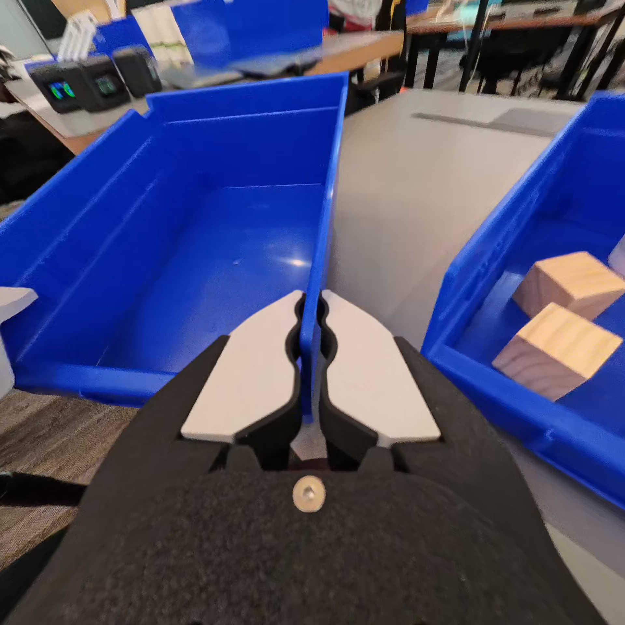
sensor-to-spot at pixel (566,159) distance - 10 inches.
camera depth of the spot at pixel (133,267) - 10 inches.
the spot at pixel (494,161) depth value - 15 inches.
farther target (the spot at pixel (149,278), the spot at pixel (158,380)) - The spot at pixel (149,278).
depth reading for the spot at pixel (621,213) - 10 inches.
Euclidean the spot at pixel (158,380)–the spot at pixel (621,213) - 16 inches.
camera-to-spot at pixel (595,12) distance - 54 inches.
